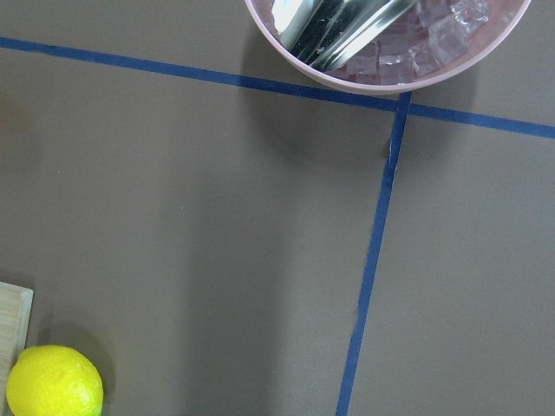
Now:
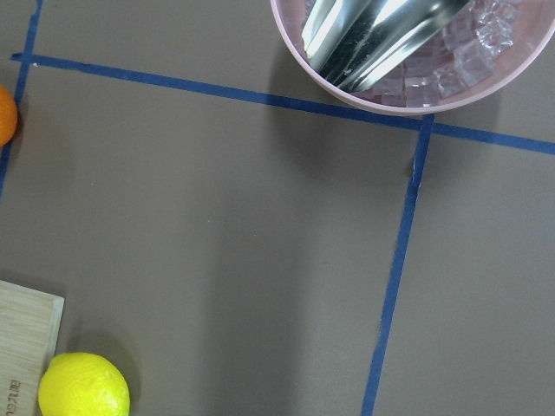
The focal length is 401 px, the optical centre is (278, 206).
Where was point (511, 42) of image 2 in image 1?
[486, 18]
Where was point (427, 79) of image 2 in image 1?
[402, 57]
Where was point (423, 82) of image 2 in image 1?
[398, 60]
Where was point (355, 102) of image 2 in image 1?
[329, 81]
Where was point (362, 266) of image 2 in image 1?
[339, 251]
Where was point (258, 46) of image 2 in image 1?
[230, 25]
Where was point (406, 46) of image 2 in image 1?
[379, 21]
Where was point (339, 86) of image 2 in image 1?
[311, 64]
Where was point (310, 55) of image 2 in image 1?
[280, 33]
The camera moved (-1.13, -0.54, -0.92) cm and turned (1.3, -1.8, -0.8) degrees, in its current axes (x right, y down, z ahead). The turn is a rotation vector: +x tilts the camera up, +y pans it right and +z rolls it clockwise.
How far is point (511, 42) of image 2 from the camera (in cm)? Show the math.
Same point in image 1: (486, 18)
Lens distortion: small
Without the rotation = (486, 18) rotated by (-1.3, 1.8, 0.8) degrees = (503, 29)
Disparity in y = 29 − 42 = -13 px
Pixels from centre = 29 − 206 = -177 px
Depth = (focal length × move down − pixels from centre × move ahead) / disparity = (401 × (-0.54) − (-177) × (-0.92)) / (-13) = (-216.54 − 162.84) / (-13) = -379.38 / (-13) = 29.2 cm
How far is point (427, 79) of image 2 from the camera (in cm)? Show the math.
Same point in image 1: (402, 57)
Lens distortion: small
Without the rotation = (402, 57) rotated by (-1.3, 1.8, 0.8) degrees = (417, 68)
Disparity in y = 68 − 79 = -11 px
Pixels from centre = 68 − 206 = -138 px
Depth = (focal length × move down − pixels from centre × move ahead) / disparity = (401 × (-0.54) − (-138) × (-0.92)) / (-11) = (-216.54 − 126.96) / (-11) = -343.5 / (-11) = 31.2 cm
